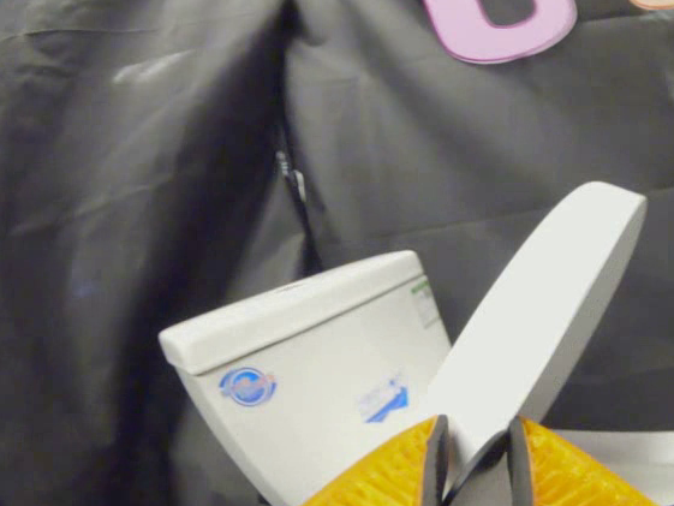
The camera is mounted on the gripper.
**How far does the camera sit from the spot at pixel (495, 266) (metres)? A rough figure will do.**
Its depth is about 0.63 metres.

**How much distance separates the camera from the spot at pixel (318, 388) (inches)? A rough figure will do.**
13 inches or so.

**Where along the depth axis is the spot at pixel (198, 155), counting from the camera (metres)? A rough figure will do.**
0.63 metres or so.

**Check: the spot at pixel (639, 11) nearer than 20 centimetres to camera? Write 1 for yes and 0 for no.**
0

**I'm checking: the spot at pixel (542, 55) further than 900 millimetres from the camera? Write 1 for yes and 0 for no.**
0

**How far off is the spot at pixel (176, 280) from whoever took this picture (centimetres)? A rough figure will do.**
That's 56 centimetres.

